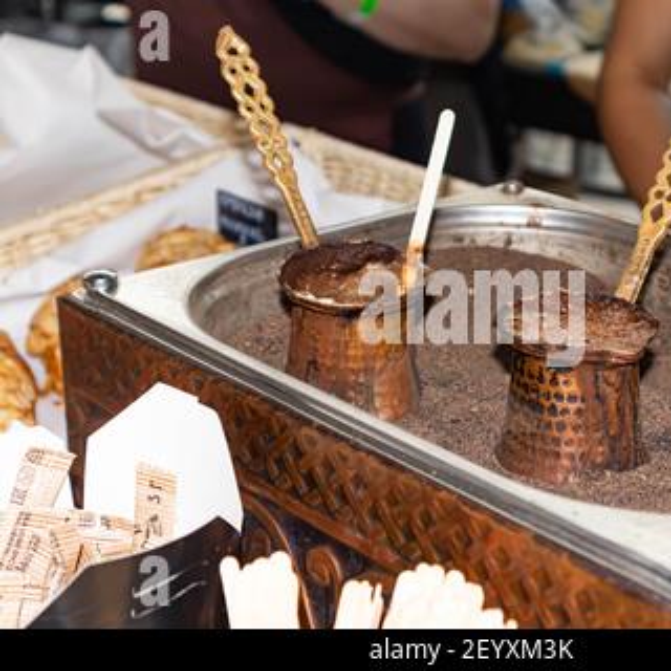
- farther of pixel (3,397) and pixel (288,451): pixel (3,397)
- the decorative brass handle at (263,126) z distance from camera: 1.032 meters
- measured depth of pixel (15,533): 0.915 meters
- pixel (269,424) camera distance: 0.945 meters
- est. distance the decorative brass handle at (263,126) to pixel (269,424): 0.179 meters
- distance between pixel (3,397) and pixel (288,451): 0.322 meters
